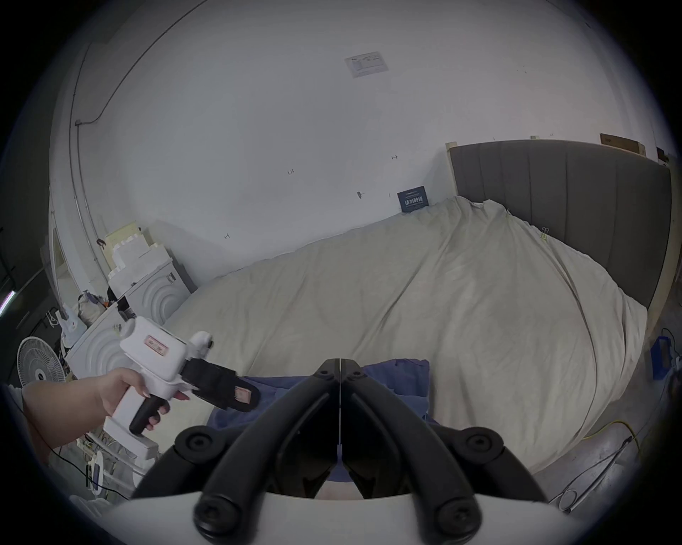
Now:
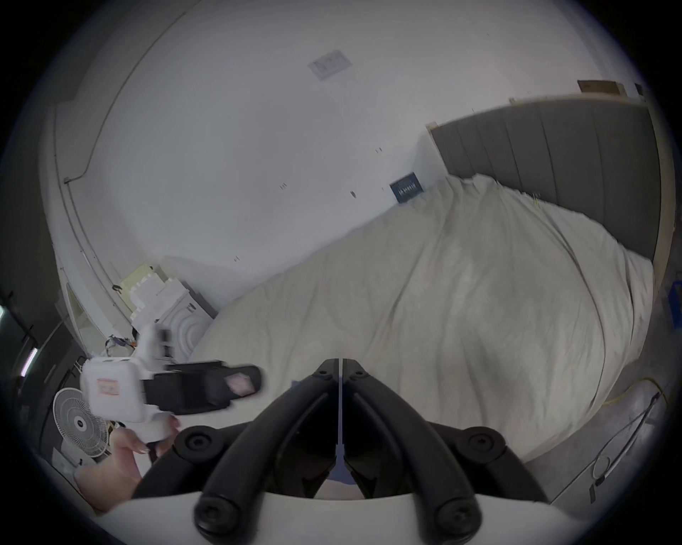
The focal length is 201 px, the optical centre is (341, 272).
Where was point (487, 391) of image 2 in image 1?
[479, 411]
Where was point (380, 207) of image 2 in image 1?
[384, 212]
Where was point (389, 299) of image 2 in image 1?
[384, 303]
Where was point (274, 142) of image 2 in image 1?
[293, 126]
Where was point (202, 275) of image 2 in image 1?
[189, 246]
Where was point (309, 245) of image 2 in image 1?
[304, 237]
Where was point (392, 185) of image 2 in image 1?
[400, 194]
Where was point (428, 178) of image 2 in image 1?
[436, 194]
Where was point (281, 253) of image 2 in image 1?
[274, 239]
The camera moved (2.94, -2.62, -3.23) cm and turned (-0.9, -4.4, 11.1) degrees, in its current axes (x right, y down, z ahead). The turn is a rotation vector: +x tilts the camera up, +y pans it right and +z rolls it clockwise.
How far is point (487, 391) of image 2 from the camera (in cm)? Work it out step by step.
Same point in image 1: (479, 411)
Lens distortion: too large to triangulate
Depth by eye: about 22.0 cm
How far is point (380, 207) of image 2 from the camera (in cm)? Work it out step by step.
Same point in image 1: (384, 212)
Lens distortion: small
Corrected for the turn = (384, 212) rotated by (0.9, 4.4, -11.1) degrees = (388, 199)
Parallax in x = 388 - 380 = 8 px, too small to triangulate
Depth by eye: about 120.1 cm
